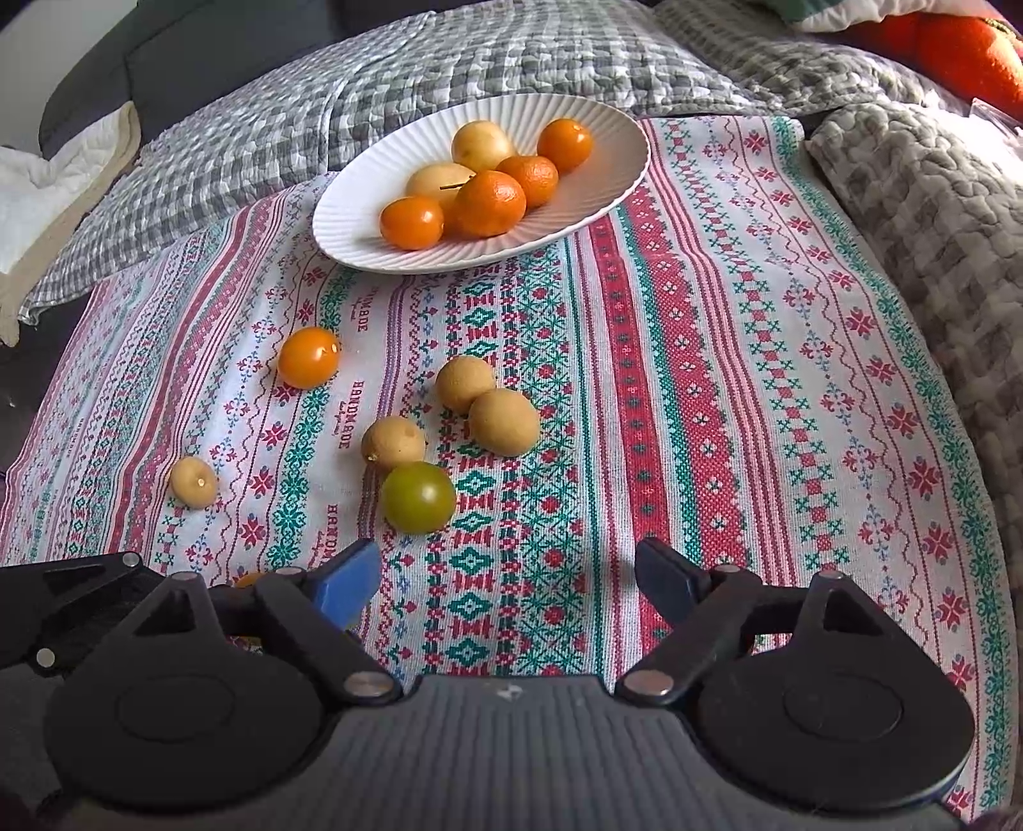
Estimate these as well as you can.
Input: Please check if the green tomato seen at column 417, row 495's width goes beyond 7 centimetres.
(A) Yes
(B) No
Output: B
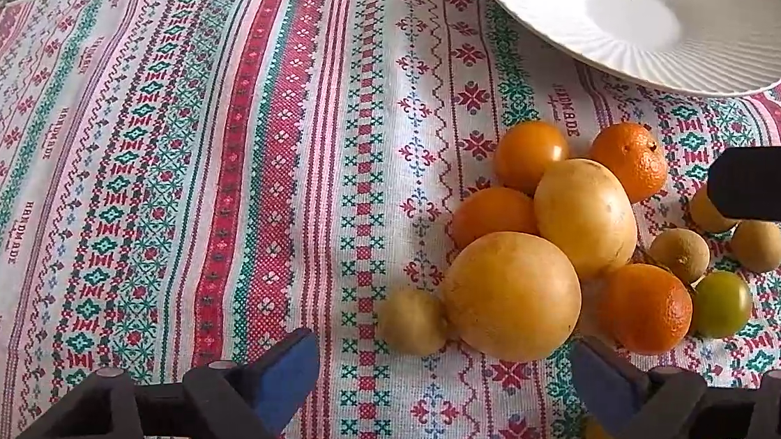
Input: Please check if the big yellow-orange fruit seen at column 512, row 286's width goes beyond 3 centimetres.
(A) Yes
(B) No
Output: A
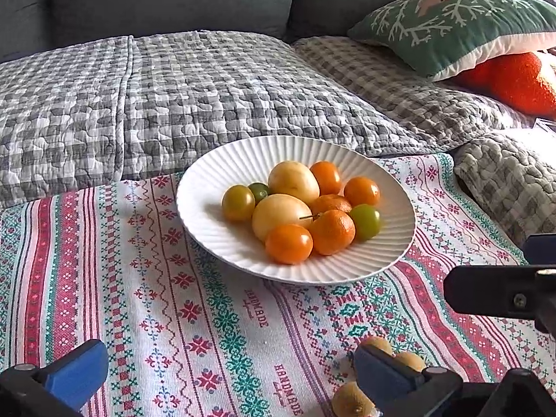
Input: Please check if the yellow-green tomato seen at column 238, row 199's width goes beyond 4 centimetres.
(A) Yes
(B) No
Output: B
